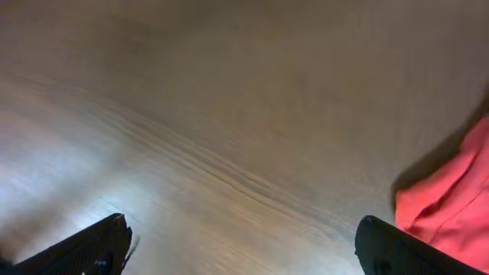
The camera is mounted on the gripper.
Determine the left-right offset of the red cloth at <456, 205> from the fingertips. Report lengths in centimetres. Tell me briefly.
Answer:
Probably 20 centimetres to the right.
How much further along its pointing direction must the tool tip go to reach the level of the red cloth at <456, 205> in centimetres? Tell me briefly.
Answer:
The red cloth at <456, 205>: 11 centimetres.
